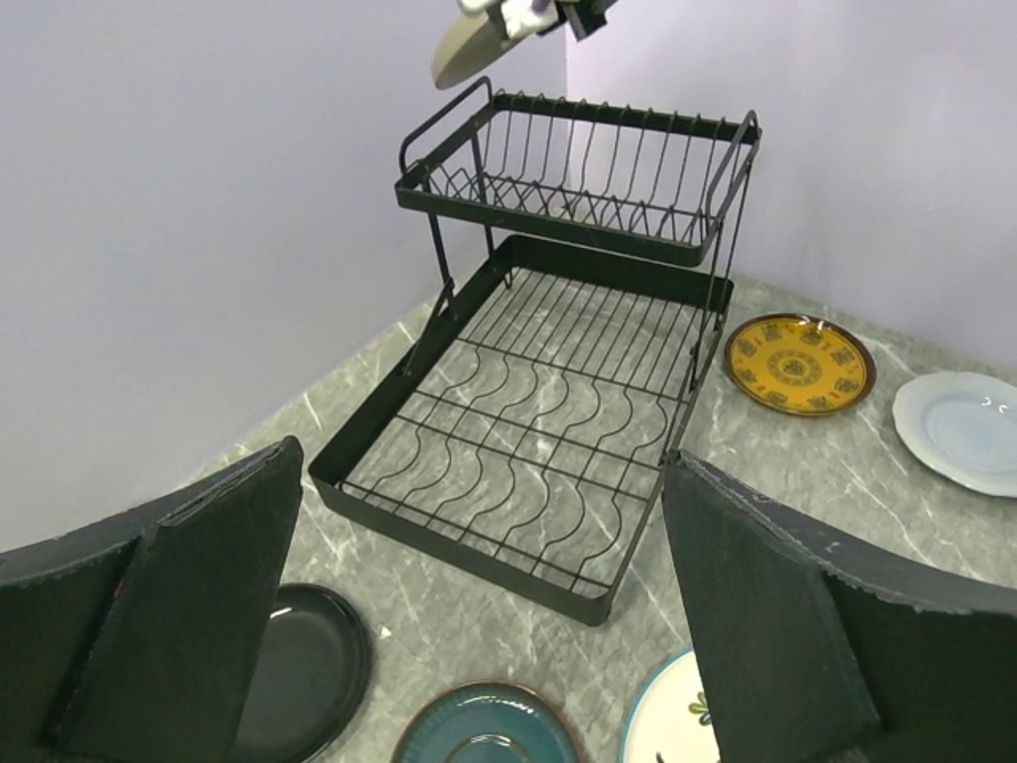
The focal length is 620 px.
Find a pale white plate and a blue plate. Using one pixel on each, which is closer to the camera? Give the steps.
Pale white plate: at (955, 417), depth ≈ 60.3 cm
Blue plate: at (493, 722), depth ≈ 45.9 cm
Depths: 45.9 < 60.3
Answer: blue plate
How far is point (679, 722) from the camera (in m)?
0.445
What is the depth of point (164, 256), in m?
0.543
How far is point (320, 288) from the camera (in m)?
0.682
